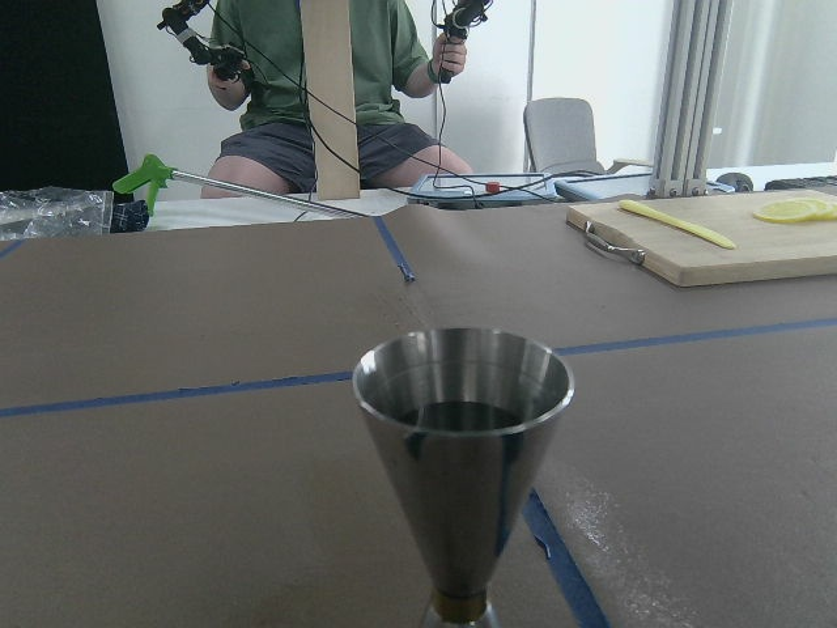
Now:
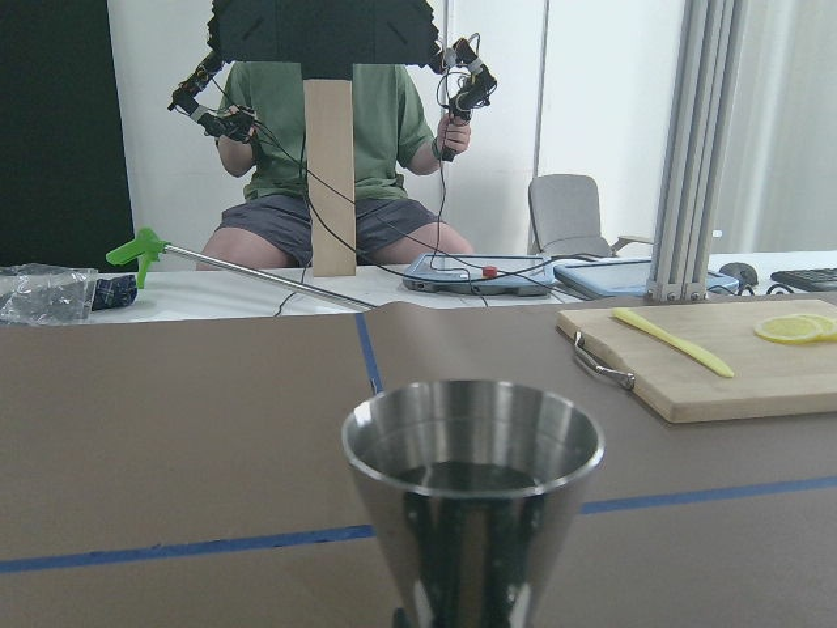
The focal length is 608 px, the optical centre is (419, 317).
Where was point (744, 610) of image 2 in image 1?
[750, 408]
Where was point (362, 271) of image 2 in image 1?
[366, 194]
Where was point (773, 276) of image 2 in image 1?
[768, 185]
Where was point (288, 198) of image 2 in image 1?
[286, 125]
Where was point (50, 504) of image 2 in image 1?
[129, 362]
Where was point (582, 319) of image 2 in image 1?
[592, 211]
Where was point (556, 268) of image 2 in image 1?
[557, 183]
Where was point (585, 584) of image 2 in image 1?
[612, 396]
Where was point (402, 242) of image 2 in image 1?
[402, 166]
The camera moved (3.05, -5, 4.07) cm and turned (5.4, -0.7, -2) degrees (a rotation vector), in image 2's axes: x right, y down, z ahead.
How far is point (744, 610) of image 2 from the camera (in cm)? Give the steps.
Same point in image 1: (750, 408)
Lens distortion: small
Corrected for the turn = (750, 408) rotated by (-5.4, 0.7, 2) degrees = (762, 480)
Disparity in y = 480 - 610 = -130 px
Pixels from centre = 480 - 317 = 163 px
Depth = (focal length × move down - pixels from centre × move ahead) / disparity = (608 × (-5) - 163 × 4.07) / (-130) = (-3040 - 663.41) / (-130) = -3703.41 / (-130) = 28.5 cm
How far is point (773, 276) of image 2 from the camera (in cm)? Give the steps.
Same point in image 1: (768, 185)
Lens distortion: small
Corrected for the turn = (768, 185) rotated by (-5.4, 0.7, 2) degrees = (776, 255)
Disparity in y = 255 - 276 = -21 px
Pixels from centre = 255 - 317 = -62 px
Depth = (focal length × move down - pixels from centre × move ahead) / disparity = (608 × (-5) - (-62) × 4.07) / (-21) = (-3040 - (-252.34)) / (-21) = -2787.66 / (-21) = 132.7 cm
